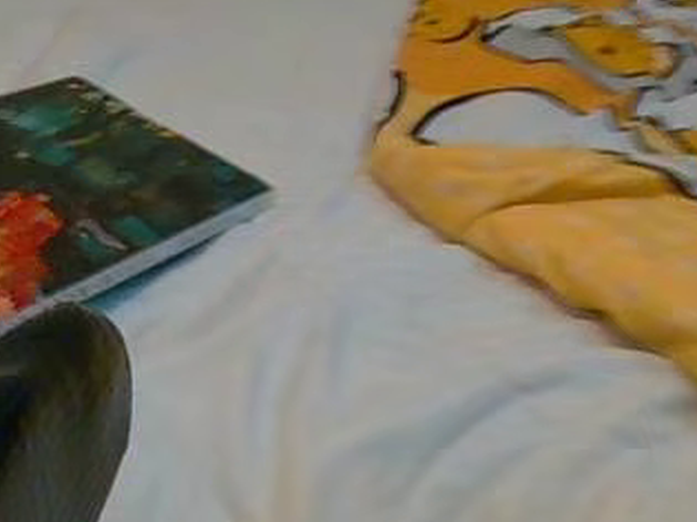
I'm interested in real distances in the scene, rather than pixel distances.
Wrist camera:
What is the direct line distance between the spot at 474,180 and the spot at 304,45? 260 millimetres.
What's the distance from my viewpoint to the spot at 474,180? 429 millimetres.
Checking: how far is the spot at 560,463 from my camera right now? 302 millimetres.
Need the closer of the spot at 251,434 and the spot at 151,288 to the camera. The spot at 251,434.
